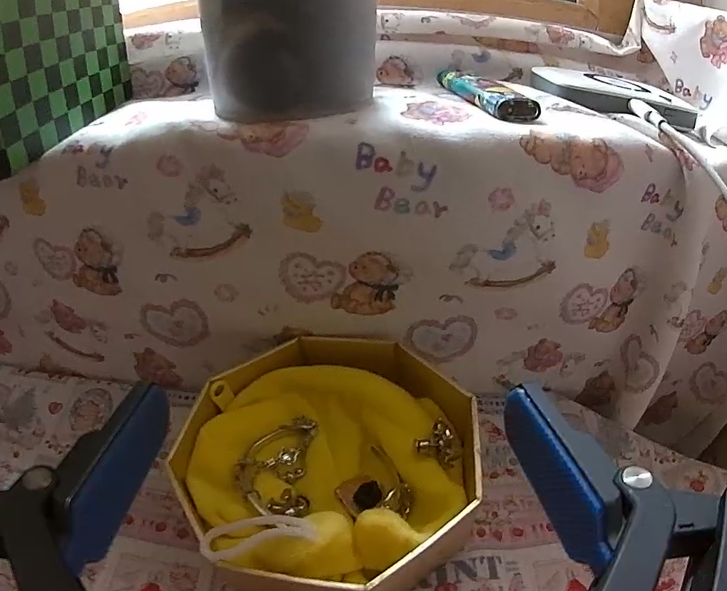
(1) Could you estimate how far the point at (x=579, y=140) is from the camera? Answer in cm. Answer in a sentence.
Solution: Looking through the camera, the point at (x=579, y=140) is about 15.2 cm away.
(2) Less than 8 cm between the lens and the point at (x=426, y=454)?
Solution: no
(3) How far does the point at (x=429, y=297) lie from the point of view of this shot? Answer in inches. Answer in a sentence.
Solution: In camera coordinates, the point at (x=429, y=297) has a depth of 7.7 in.
